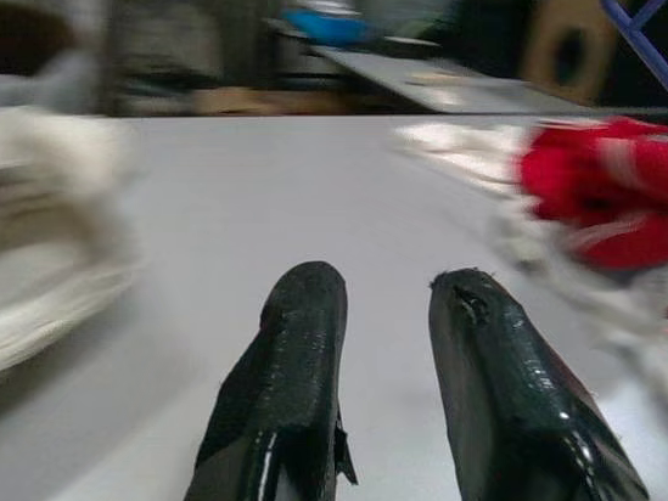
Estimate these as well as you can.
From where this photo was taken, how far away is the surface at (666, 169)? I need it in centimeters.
Estimated at 31.8cm.

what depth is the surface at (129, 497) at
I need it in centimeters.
It's roughly 20.9cm from the lens.

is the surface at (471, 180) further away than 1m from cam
nope

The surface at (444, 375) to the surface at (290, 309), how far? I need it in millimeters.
Estimated: 33mm.

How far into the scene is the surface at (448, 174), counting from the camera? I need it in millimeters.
The camera is 577mm from the surface at (448, 174).

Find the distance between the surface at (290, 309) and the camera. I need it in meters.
It's roughly 0.077m from the lens.

